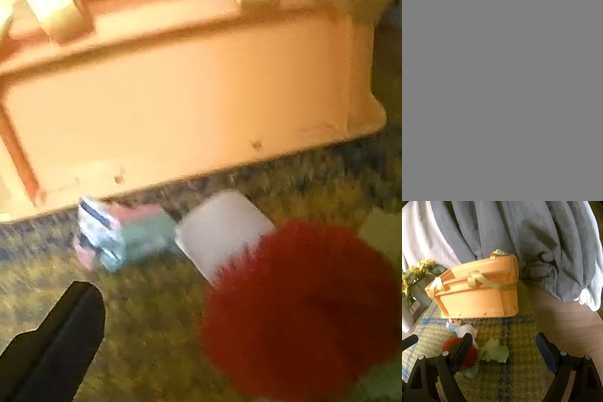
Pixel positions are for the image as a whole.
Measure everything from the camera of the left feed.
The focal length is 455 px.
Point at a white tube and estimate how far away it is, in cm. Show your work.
Position in the image: (225, 230)
Opposite edges: (189, 258), (251, 202)
Apparent size = sqrt((251 - 189)**2 + (258 - 202)**2) = 84 px
Actual size ~ 4.2 cm
Distance from the camera = focal length * actual size / apparent size = 455 * 4.2 / 84 = 22.8 cm
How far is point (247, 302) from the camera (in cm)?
15.6
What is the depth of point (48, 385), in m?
0.077
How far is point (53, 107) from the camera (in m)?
0.242
